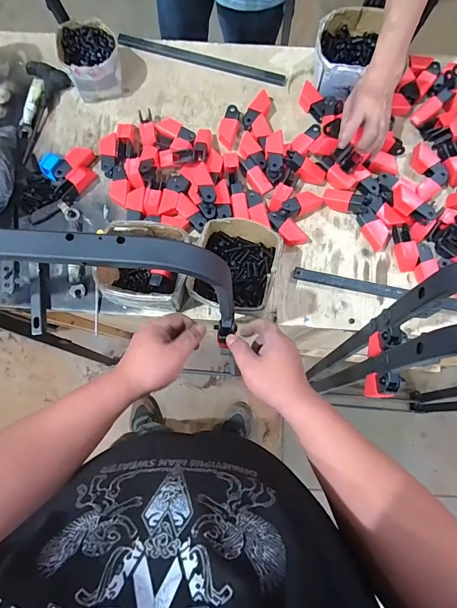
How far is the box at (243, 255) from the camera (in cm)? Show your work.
Opposite edges: (241, 218), (242, 315)
Actual span ~ 17.2 cm
Span in pixels = sqrt((242 - 241)**2 + (315 - 218)**2) = 97 px
Focal length ~ 350 px
Depth = focal length * actual span / span in pixels = 350 * 17.2 / 97 = 62.1 cm
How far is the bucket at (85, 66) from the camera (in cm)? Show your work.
Opposite edges: (89, 20), (89, 103)
Actual span ~ 16.8 cm
Span in pixels = 103 - 20 = 83 px
Depth = focal length * actual span / span in pixels = 350 * 16.8 / 83 = 70.8 cm
